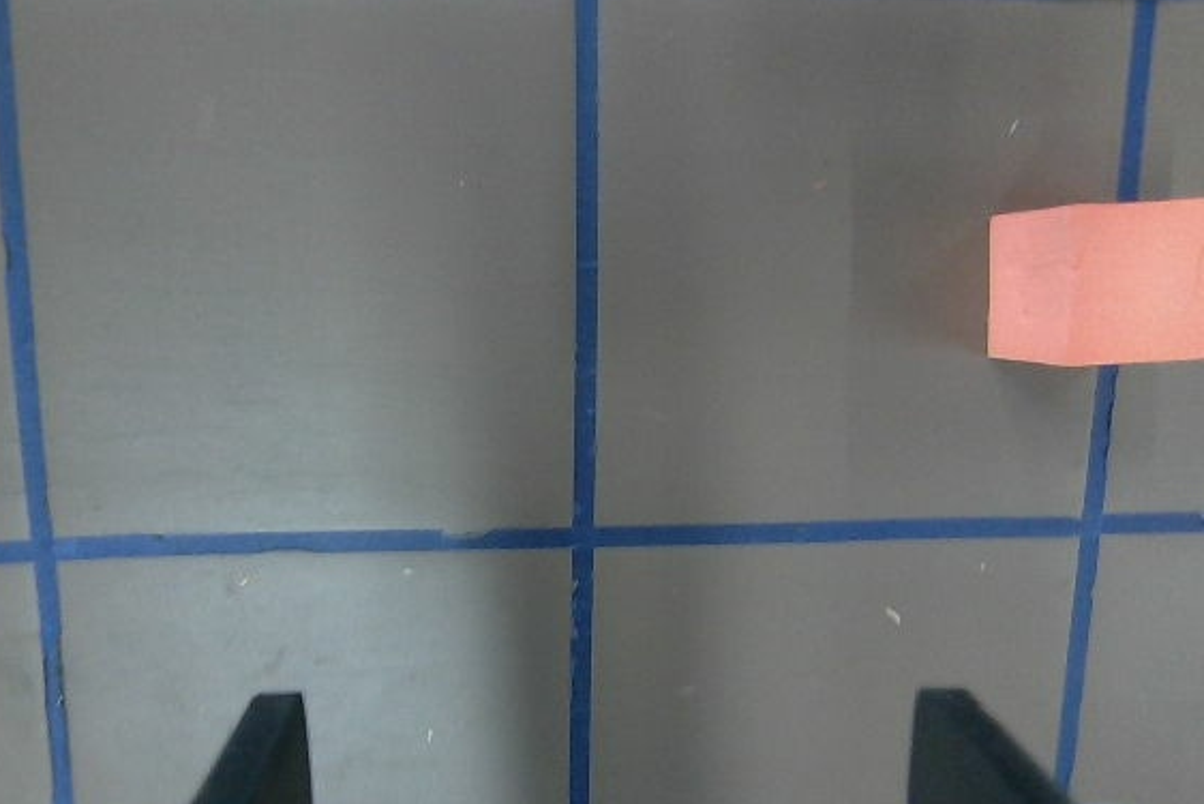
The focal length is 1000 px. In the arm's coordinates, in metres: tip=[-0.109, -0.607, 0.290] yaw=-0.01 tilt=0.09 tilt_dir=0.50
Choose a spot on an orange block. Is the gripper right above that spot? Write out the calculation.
Orange block: pixel (1097, 286)
Where the gripper would land: (525, 459)
Error right in the picture ≈ 0.222 m
Error up in the picture ≈ 0.070 m
Picture right, in the arm's axes = (cos(yaw), sin(yaw)) = (cos(-0.01), sin(-0.01)) = (1.000, -0.010)
Picture up, in the arm's axes = (-sin(yaw), cos(yaw)) = (0.010, 1.000)
Move = error right × picture right + error up × picture up = 0.222 × (1.000, -0.010) + 0.070 × (0.010, 1.000) = (0.223, 0.068) m
Target = tip + move = (-0.109, -0.607) + (0.223, 0.068) = (0.114, -0.539) m
Length of the move = √(0.223² + 0.068²) = 0.233 m
Lined up (within 0.02 m)? 0.233 ≥ 0.02, so no
